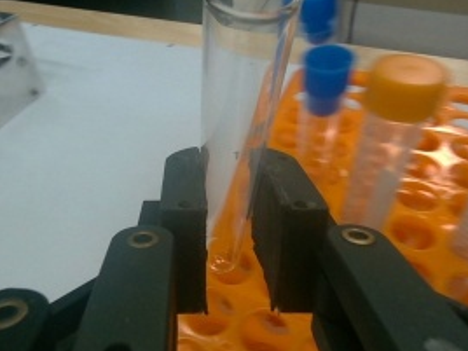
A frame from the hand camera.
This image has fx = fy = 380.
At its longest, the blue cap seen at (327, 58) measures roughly 2.2 centimetres.
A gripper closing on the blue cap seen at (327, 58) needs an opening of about 1.3 centimetres.
